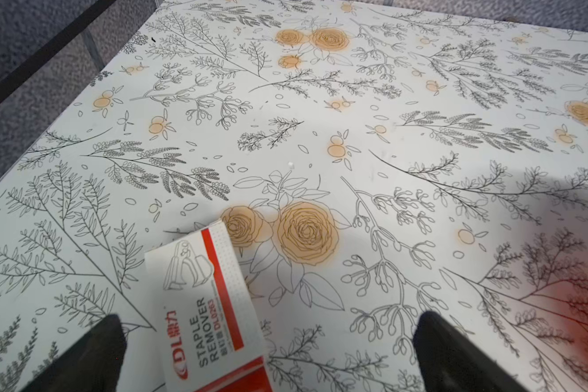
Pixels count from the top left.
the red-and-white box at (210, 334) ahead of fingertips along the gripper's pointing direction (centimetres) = 1.7
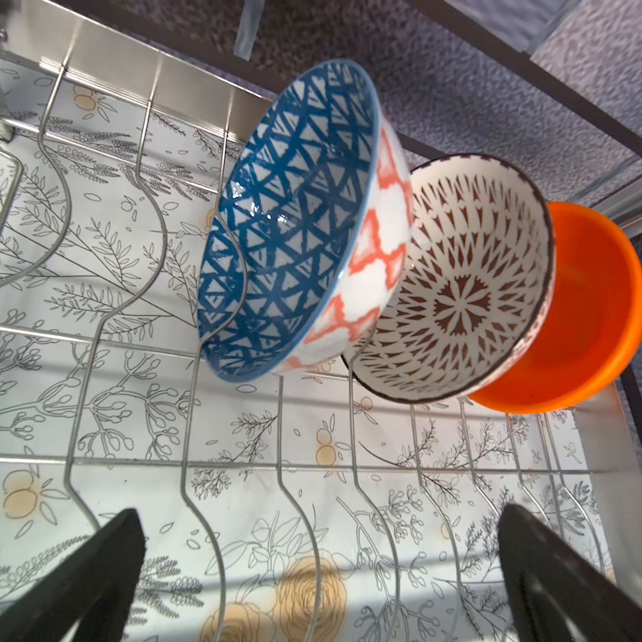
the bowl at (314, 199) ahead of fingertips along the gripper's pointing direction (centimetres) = 13.1
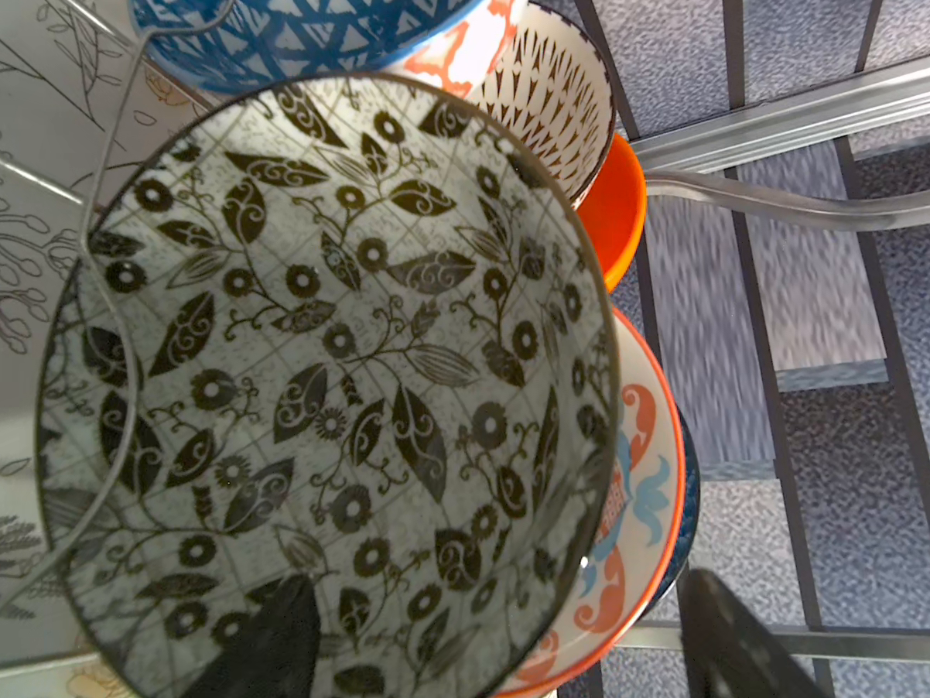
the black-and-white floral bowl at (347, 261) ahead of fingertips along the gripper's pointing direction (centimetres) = 5.5
